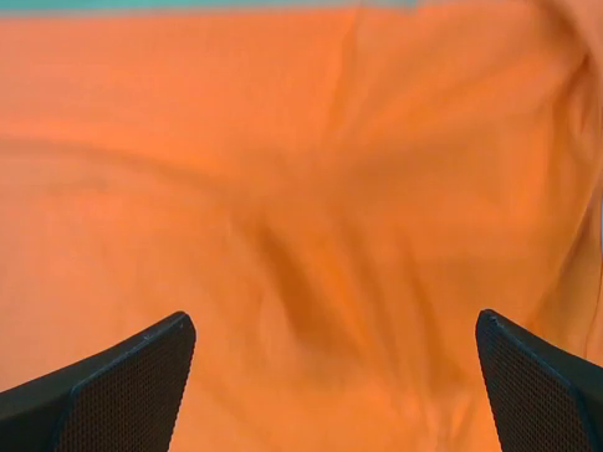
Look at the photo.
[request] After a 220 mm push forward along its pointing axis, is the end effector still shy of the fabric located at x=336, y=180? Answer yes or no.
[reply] No.
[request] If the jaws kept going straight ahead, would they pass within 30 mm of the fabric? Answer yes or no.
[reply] No.
